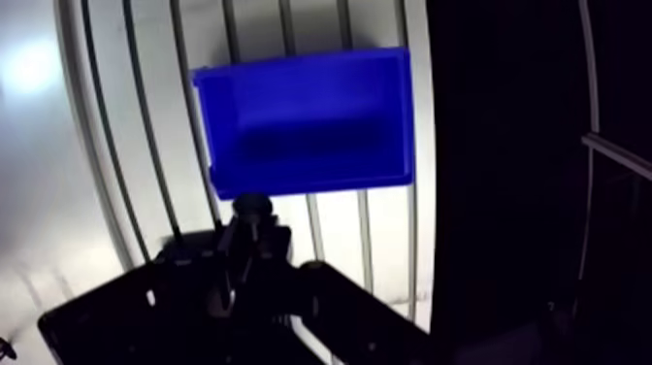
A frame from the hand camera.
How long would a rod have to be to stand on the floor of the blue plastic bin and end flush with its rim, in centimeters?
7cm
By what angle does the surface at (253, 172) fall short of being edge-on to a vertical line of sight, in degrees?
7 deg
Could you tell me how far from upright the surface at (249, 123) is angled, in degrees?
88 deg
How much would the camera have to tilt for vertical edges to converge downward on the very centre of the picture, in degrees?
21 deg
